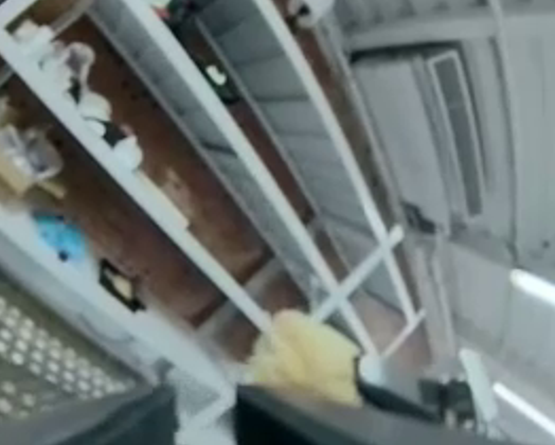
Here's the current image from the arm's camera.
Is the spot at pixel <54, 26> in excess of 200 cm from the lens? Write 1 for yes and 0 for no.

0

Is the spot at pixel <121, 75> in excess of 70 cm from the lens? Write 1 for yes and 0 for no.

1

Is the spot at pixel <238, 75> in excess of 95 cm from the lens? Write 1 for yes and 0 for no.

1

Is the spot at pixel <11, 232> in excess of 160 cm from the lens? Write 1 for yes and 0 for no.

0

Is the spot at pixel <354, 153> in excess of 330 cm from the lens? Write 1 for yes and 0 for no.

0

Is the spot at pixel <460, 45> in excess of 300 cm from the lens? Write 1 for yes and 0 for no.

0

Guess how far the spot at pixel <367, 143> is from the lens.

approximately 228 cm

